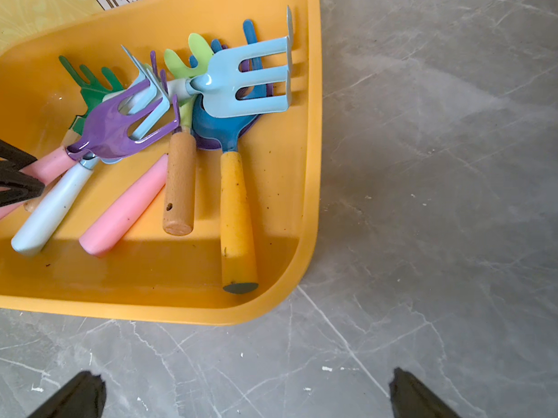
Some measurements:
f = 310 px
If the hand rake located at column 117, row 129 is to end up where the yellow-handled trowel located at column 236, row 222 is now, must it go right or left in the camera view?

right

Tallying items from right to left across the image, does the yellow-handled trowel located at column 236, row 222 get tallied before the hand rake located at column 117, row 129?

yes

